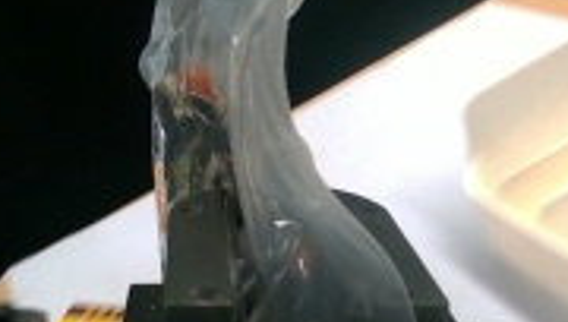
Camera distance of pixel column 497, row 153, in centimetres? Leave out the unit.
39.4
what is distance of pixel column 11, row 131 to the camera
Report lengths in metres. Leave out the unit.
1.237
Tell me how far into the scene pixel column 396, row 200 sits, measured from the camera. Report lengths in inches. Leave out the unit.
18.5
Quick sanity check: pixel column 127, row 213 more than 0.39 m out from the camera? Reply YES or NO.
YES
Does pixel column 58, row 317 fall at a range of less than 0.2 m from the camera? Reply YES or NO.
NO
